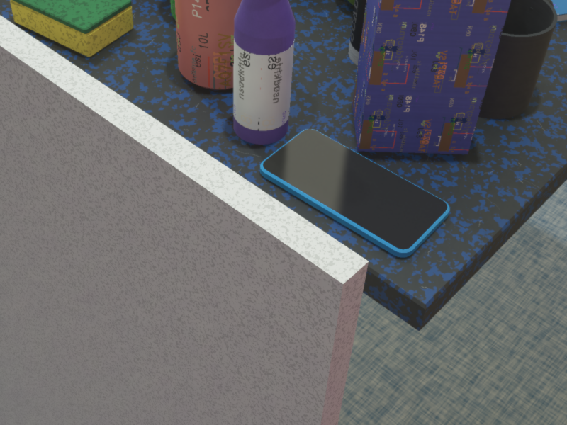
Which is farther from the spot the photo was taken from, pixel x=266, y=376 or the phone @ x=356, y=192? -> phone @ x=356, y=192
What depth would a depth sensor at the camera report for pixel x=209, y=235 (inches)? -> 18.0
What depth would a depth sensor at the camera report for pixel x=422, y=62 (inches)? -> 24.5
